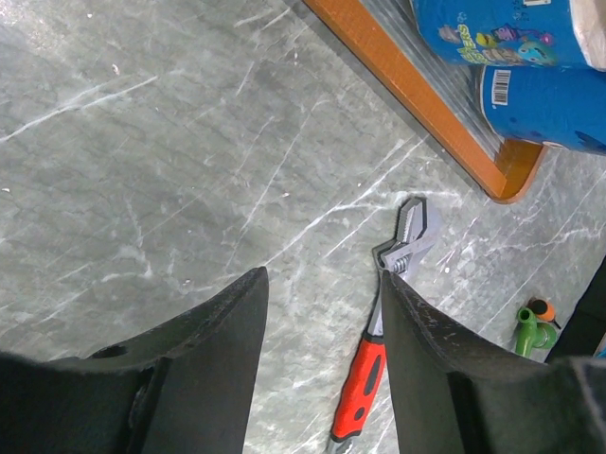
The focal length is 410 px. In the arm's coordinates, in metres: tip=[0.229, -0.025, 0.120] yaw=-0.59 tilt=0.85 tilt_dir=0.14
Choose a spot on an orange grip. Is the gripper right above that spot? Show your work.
Orange grip: at (360, 388)
Where the gripper would land: (200, 205)
Gap right in the picture ≈ 0.118 m
Gap up in the picture ≈ -0.188 m
Picture right, in the arm's axes = (cos(yaw), sin(yaw)) = (cos(-0.59), sin(-0.59)) = (0.831, -0.556)
Picture up, in the arm's axes = (-sin(yaw), cos(yaw)) = (0.556, 0.831)
Move = gap right × picture right + gap up × picture up = 0.118 × (0.831, -0.556) + (-0.188) × (0.556, 0.831) = (-0.006, -0.222) m
Goal = tip + move = (0.229, -0.025) + (-0.006, -0.222) = (0.223, -0.247) m
Distance to move = √((-0.006)² + (-0.222)²) = 0.222 m
Lined up (within 0.02 m)? 0.222 ≥ 0.02, so no
